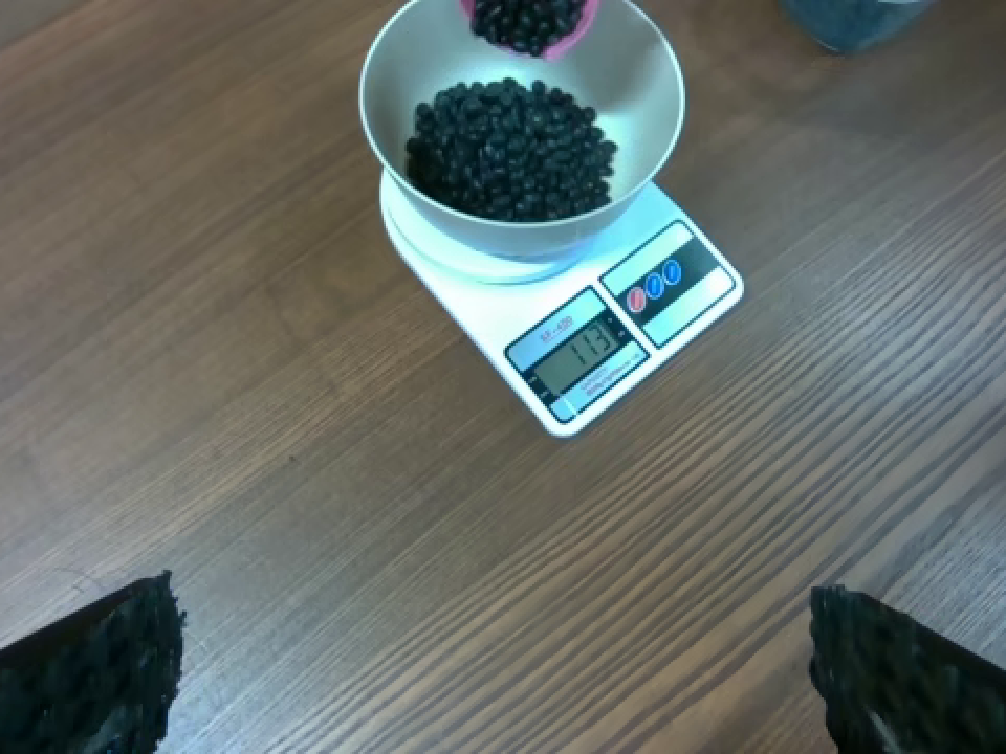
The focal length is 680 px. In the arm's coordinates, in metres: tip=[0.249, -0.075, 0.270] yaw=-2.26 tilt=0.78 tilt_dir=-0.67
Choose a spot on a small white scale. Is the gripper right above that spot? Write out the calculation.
Small white scale: at (581, 321)
Spot straight below the gripper: (518, 612)
Error right in the image: about 0.037 m
Error up in the image: about 0.160 m
Image right, in the arm's axes = (cos(yaw), sin(yaw)) = (cos(-2.26), sin(-2.26)) = (-0.636, -0.772)
Image up, in the arm's axes = (-sin(yaw), cos(yaw)) = (0.772, -0.636)
Move = error right * image right + error up * image up = 0.037 * (-0.636, -0.772) + 0.160 * (0.772, -0.636) = (0.100, -0.130) m
Goal = tip + move = (0.249, -0.075) + (0.100, -0.130) = (0.349, -0.205) m
Length of the move = sqrt(0.100^2 + (-0.130)^2) = 0.164 m
Lined up (within 0.02 m)? 0.164 >= 0.02, so no
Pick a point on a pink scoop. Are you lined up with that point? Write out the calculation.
Pink scoop: at (554, 53)
Spot straight below the gripper: (518, 612)
Error right in the image: about 0.018 m
Error up in the image: about 0.260 m
Image right, in the arm's axes = (cos(yaw), sin(yaw)) = (cos(-2.26), sin(-2.26)) = (-0.636, -0.772)
Image up, in the arm's axes = (-sin(yaw), cos(yaw)) = (0.772, -0.636)
Move = error right * image right + error up * image up = 0.018 * (-0.636, -0.772) + 0.260 * (0.772, -0.636) = (0.189, -0.179) m
Goal = tip + move = (0.249, -0.075) + (0.189, -0.179) = (0.438, -0.254) m
Length of the move = sqrt(0.189^2 + (-0.179)^2) = 0.260 m
Lined up (within 0.02 m)? 0.260 >= 0.02, so no
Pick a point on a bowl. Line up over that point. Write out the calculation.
Bowl: at (619, 72)
Spot straight below the gripper: (518, 612)
Error right in the image: about 0.058 m
Error up in the image: about 0.297 m
Image right, in the arm's axes = (cos(yaw), sin(yaw)) = (cos(-2.26), sin(-2.26)) = (-0.636, -0.772)
Image up, in the arm's axes = (-sin(yaw), cos(yaw)) = (0.772, -0.636)
Move = error right * image right + error up * image up = 0.058 * (-0.636, -0.772) + 0.297 * (0.772, -0.636) = (0.192, -0.234) m
Goal = tip + move = (0.249, -0.075) + (0.192, -0.234) = (0.441, -0.309) m
Length of the move = sqrt(0.192^2 + (-0.234)^2) = 0.303 m
Already lined up (within 0.02 m)? 0.303 >= 0.02, so no
